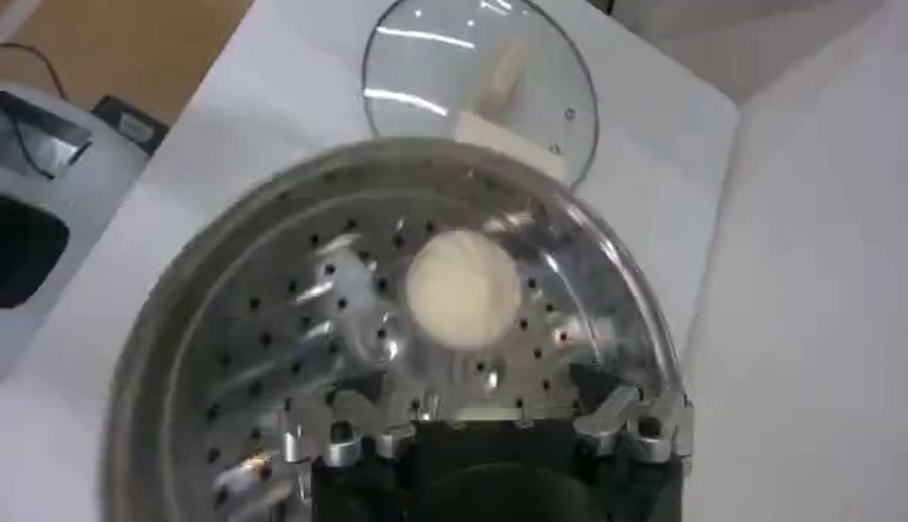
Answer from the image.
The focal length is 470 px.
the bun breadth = 7.1 centimeters
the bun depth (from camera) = 26.9 centimeters
